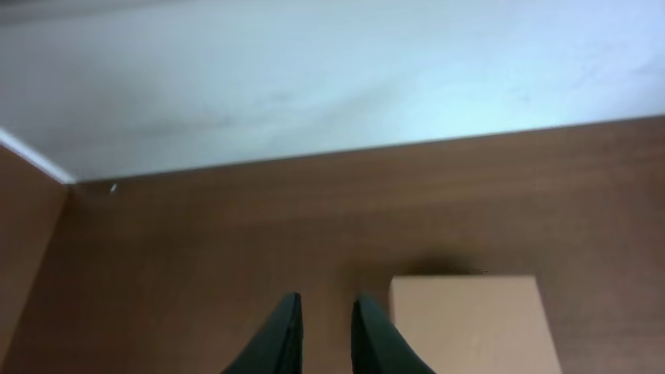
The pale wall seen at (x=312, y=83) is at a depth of 574 millimeters.
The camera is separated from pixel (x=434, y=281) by 478 millimeters.
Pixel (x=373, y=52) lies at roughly 531 millimeters from the camera.
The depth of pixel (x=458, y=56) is 548 millimeters.
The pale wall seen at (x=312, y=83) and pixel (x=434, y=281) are 371 millimeters apart.
